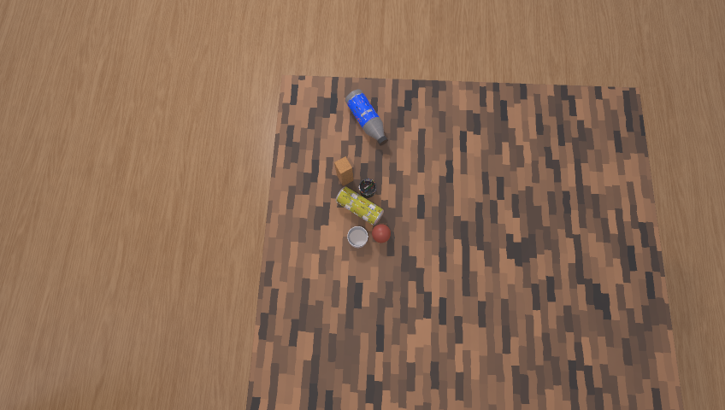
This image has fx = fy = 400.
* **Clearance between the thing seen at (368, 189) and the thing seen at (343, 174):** 2.6 cm
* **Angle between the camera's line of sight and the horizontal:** 76 deg
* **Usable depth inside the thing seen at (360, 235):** 3.5 cm
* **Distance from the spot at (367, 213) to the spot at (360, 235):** 7.1 cm
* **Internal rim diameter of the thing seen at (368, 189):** 4.5 cm
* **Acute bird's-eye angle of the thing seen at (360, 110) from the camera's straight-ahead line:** 29 deg
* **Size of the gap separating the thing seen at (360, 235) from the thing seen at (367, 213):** 2.4 cm
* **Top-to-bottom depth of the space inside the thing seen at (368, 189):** 3.2 cm
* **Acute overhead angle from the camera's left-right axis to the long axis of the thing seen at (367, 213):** 33 deg
